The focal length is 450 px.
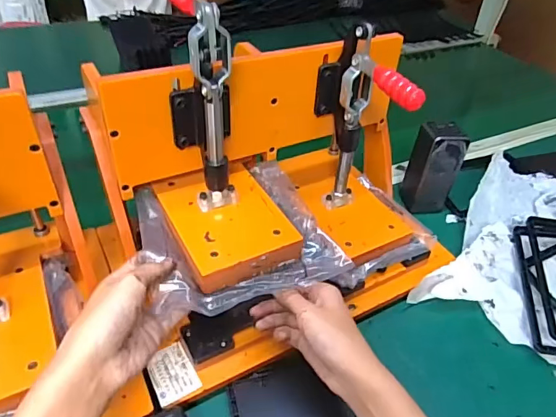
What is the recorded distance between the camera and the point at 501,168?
2.214ft

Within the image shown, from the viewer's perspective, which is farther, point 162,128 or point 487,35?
point 487,35

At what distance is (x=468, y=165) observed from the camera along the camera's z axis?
0.68 meters

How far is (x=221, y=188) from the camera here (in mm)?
447

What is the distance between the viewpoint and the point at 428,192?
24.58 inches

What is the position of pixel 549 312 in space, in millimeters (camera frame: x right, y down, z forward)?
(297, 115, 481)

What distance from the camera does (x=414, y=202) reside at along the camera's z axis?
2.090 feet

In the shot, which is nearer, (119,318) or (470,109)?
(119,318)

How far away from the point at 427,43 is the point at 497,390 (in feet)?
3.32

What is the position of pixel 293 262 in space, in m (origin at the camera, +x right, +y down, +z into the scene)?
(0.015, 0.052, 0.439)

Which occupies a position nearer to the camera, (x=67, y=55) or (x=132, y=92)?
(x=132, y=92)

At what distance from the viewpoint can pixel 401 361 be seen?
476mm

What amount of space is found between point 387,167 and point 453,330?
0.22 metres

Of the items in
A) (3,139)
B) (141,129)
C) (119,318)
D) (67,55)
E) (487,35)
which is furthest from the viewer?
(67,55)

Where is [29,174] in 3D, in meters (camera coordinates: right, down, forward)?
(-0.207, -0.029, 0.388)

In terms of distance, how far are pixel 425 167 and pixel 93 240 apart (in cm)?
43.6

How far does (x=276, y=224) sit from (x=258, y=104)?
0.12 meters

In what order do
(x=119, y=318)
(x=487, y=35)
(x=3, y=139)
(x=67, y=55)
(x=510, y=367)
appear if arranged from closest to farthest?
(x=119, y=318), (x=3, y=139), (x=510, y=367), (x=487, y=35), (x=67, y=55)

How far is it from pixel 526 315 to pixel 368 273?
0.615 ft

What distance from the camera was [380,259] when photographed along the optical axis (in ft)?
1.68

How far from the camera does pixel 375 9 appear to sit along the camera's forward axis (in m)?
1.34

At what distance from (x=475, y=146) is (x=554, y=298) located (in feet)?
1.21

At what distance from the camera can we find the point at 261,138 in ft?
1.59
